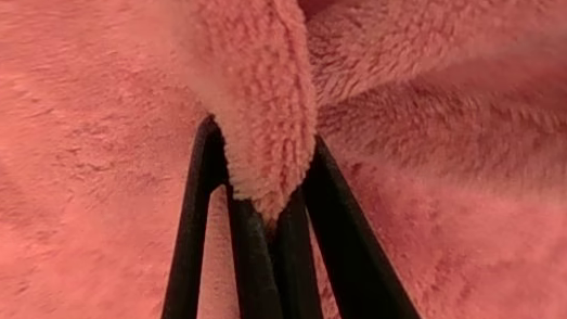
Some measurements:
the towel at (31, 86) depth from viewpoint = 143 mm
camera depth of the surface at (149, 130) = 142 mm
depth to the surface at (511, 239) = 161 mm
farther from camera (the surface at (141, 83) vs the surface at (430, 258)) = the surface at (430, 258)
